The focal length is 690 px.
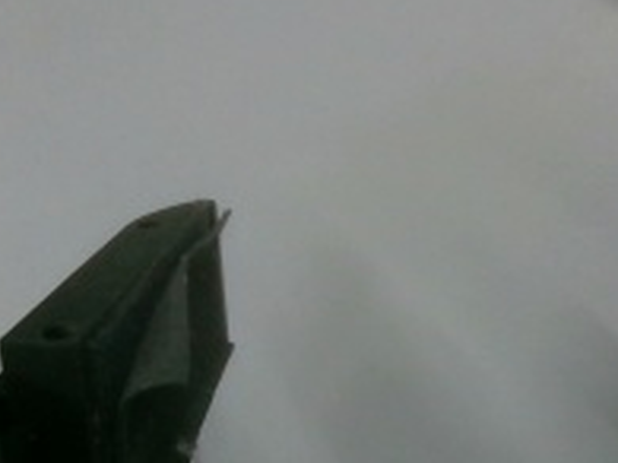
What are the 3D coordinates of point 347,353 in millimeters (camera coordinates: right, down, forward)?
(8, 23, 132)

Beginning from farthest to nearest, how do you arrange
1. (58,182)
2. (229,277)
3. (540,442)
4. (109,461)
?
(58,182) → (229,277) → (540,442) → (109,461)

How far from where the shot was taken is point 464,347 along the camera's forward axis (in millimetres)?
128

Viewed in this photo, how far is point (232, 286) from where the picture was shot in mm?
143

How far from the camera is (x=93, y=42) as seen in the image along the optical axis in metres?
0.189

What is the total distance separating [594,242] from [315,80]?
0.078m

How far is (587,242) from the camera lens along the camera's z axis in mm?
135

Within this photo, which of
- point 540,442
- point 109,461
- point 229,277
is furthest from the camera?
point 229,277

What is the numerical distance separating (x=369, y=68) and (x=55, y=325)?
0.388ft

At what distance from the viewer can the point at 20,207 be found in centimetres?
16.3

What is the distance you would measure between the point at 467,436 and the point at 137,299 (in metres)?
0.070

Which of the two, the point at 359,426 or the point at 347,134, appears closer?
the point at 359,426

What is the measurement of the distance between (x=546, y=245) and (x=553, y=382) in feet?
0.094

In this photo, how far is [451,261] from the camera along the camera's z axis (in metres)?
0.138

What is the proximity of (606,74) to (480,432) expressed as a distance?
0.302 ft

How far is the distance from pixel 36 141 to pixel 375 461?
4.34 inches

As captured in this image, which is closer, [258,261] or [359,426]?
[359,426]

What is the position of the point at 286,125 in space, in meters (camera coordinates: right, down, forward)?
(-0.005, -0.025, 0.164)

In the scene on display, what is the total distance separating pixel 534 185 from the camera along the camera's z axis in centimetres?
14.4

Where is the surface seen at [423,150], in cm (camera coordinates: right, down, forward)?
(2.6, -1.8, 15.4)

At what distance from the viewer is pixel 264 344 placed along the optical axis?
5.35 inches

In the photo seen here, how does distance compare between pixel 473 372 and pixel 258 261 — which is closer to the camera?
pixel 473 372

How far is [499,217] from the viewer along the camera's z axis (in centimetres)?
14.1
